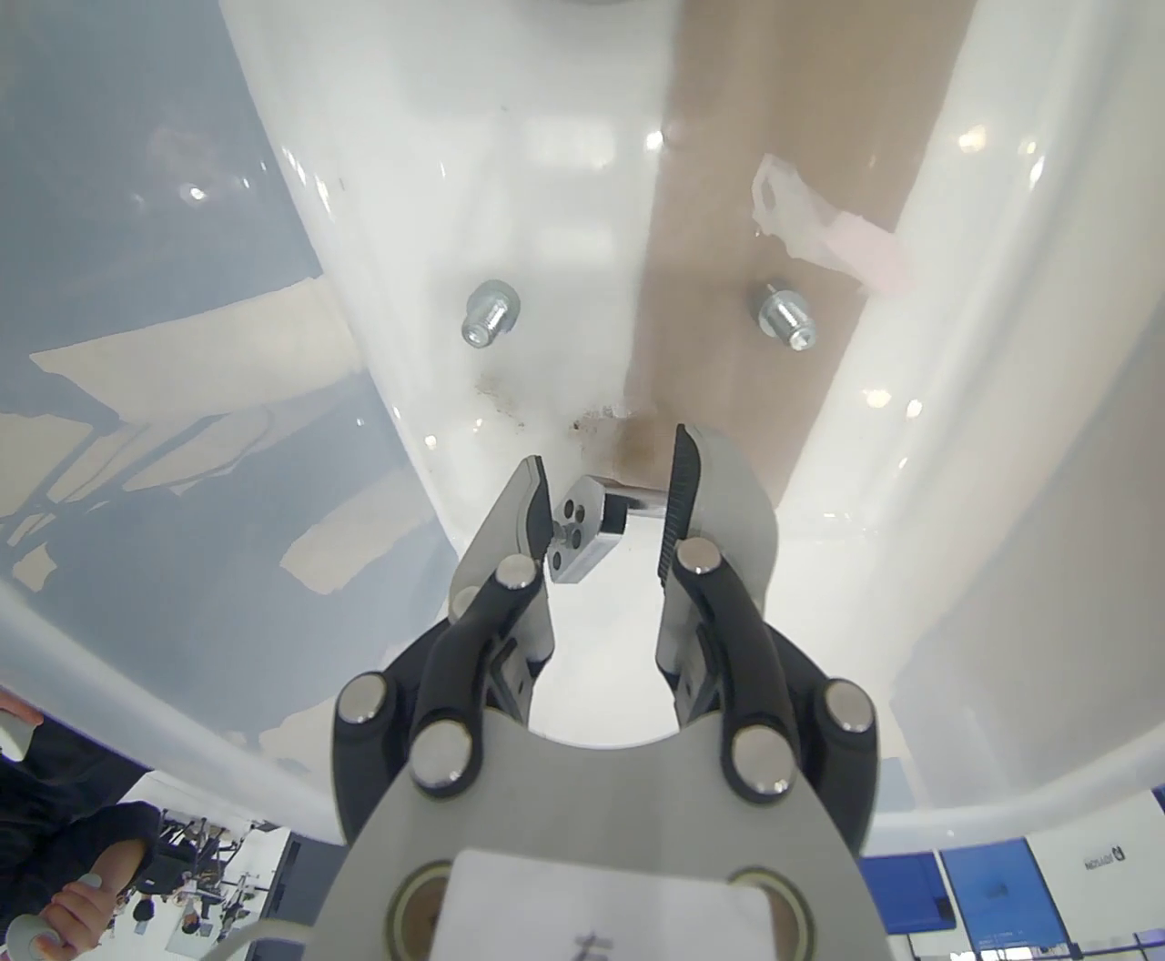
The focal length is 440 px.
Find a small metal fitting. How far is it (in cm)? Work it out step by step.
Location: (491, 308)
Endpoints: (464, 338), (513, 289)
Apparent span = √((513 − 464)² + (338 − 289)²) = 69 px
True span ≈ 1.8 cm
Distance from the camera = focal length × true span / apparent span = 440 × 1.8 / 69 = 11.5 cm
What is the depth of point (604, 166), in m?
0.09
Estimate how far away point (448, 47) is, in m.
0.08
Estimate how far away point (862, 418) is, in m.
0.14
